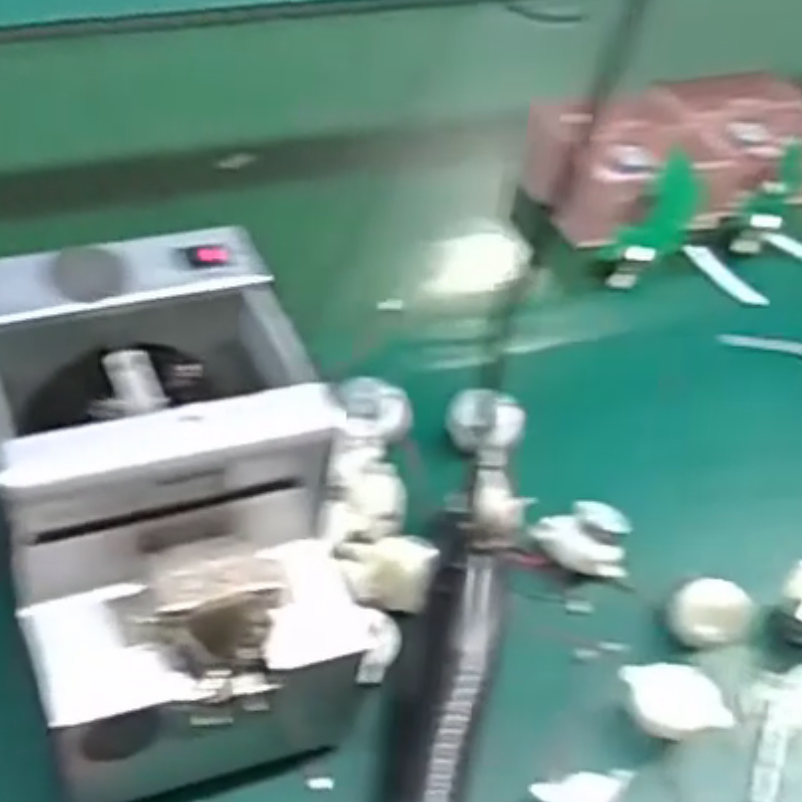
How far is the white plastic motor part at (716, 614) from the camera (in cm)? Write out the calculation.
Opposite edges: (665, 614), (755, 614)
Physical size ≈ 4.3 cm
Size in the image = 755 - 665 = 90 px
Focal length ≈ 1140 px
Distance = focal length × physical size / size in the image = 1140 × 4.3 / 90 = 54.5 cm
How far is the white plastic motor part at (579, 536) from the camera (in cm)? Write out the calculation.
Opposite edges: (528, 533), (630, 533)
Physical size ≈ 5.0 cm
Size in the image = 630 - 528 = 102 px
Distance = focal length × physical size / size in the image = 1140 × 5.0 / 102 = 55.9 cm
